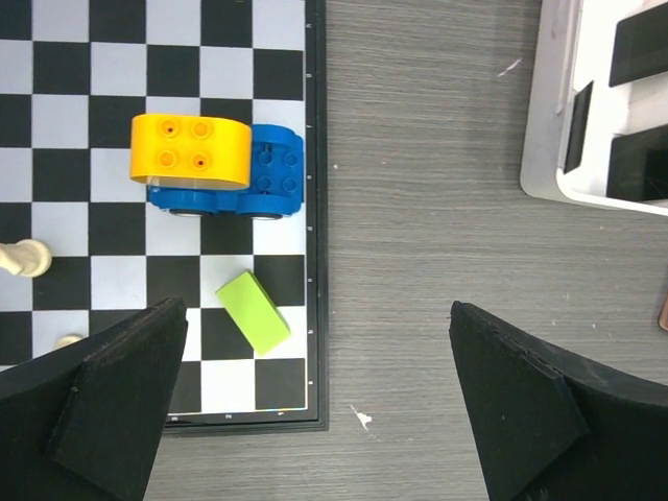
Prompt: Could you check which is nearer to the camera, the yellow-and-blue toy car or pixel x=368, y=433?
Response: Looks like the yellow-and-blue toy car.

